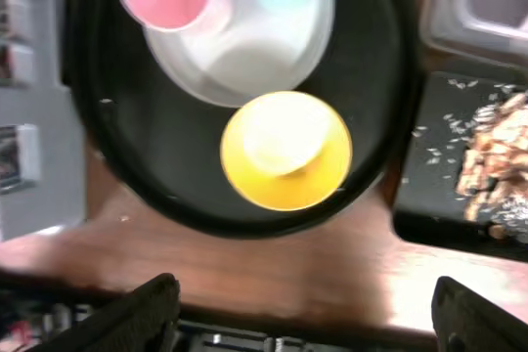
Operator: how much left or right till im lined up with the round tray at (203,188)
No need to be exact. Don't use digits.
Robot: Left: twelve centimetres
